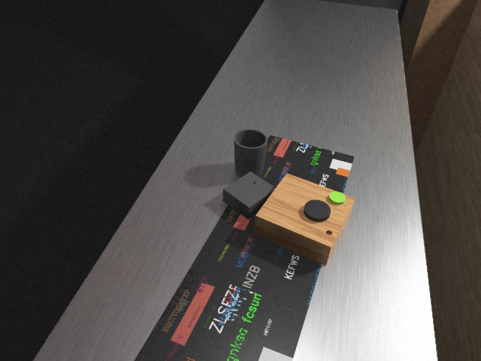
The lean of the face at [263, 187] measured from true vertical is 90 degrees.
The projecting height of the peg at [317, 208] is 1.0 centimeters.
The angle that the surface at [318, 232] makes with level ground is 0 degrees.
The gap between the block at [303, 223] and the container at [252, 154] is 6.3 centimeters.
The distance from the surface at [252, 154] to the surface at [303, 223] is 18.9 centimeters.
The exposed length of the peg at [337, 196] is 0.6 centimeters.
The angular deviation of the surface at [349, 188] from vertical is 90 degrees.
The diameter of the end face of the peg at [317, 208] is 4.7 centimeters.
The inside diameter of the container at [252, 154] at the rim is 6.1 centimeters.
